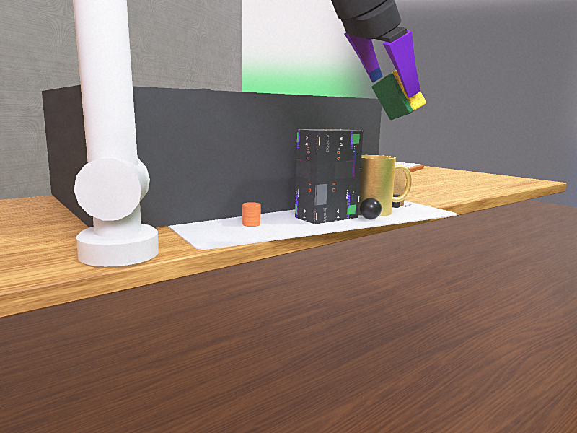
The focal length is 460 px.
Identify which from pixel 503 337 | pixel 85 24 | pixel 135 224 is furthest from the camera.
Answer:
pixel 503 337

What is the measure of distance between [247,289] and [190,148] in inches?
62.93

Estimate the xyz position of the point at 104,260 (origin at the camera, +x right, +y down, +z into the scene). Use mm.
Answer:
(-221, 53, 545)

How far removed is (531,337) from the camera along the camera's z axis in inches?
72.59

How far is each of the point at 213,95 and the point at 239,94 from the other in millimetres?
49

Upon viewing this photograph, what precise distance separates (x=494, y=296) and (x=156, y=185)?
2009 mm

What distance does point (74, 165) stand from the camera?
76.7cm

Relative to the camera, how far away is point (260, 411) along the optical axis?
1.349 meters

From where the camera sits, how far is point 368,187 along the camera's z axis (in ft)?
2.773

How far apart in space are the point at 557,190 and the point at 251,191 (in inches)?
39.78

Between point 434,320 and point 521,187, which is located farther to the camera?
point 434,320

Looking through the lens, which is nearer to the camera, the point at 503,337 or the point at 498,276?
the point at 503,337

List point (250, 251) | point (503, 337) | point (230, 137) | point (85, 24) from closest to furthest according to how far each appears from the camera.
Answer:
point (85, 24), point (250, 251), point (230, 137), point (503, 337)

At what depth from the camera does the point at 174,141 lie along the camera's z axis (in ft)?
2.398

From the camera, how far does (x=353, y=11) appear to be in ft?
1.726

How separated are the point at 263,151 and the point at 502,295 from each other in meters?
1.890

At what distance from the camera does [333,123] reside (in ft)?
3.009

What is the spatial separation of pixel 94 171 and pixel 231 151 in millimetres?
301

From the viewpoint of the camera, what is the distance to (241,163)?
0.810m

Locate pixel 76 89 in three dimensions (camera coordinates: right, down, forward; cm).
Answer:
(-32.1, -19.3, 69.0)

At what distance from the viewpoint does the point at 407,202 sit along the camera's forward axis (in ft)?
3.284

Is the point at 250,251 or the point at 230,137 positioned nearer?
the point at 250,251

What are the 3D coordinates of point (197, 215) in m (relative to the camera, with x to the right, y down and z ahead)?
(-0.156, -0.002, 0.779)
